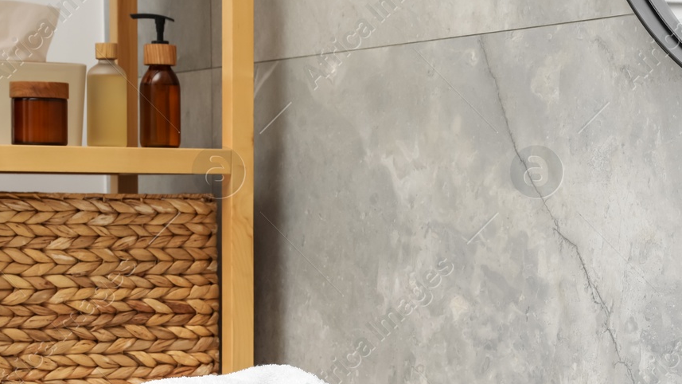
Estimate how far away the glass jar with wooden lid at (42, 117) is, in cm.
160.6
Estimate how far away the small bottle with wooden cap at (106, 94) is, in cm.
170.1
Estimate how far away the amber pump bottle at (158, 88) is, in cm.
170.0
